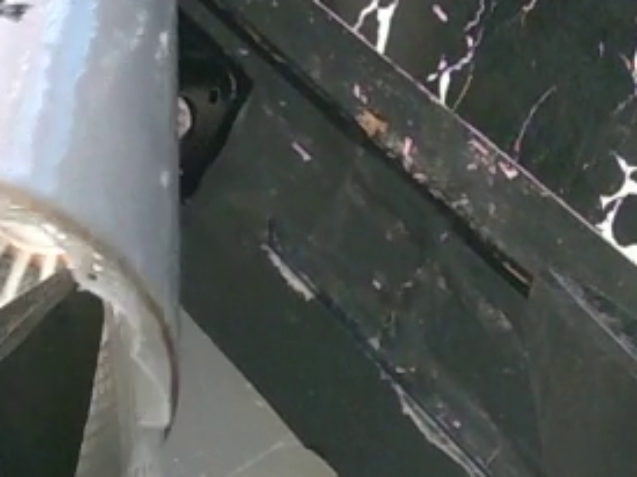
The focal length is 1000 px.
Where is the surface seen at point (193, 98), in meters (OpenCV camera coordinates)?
(-0.055, -0.062, 0.439)

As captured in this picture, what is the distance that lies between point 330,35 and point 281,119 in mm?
43

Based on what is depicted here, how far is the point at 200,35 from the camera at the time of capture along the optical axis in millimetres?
446

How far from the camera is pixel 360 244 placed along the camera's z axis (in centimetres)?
40.3

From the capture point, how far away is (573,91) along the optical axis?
33.4cm

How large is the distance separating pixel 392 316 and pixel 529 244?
2.55 inches

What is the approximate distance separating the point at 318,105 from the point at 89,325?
0.283 meters

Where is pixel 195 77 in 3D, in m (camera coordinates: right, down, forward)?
(-0.054, -0.071, 0.439)

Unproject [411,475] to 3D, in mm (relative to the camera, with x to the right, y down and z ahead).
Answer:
(36, 91, 393)

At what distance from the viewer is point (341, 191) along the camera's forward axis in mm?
407

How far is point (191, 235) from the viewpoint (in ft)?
1.509

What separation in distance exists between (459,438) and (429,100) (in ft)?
0.416

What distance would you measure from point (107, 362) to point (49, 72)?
3.7 cm

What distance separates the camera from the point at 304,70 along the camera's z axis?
41.5 centimetres

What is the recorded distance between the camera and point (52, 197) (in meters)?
0.107

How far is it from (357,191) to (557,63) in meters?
0.101

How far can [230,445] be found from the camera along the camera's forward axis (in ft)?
1.498

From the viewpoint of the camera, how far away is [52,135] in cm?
11.4
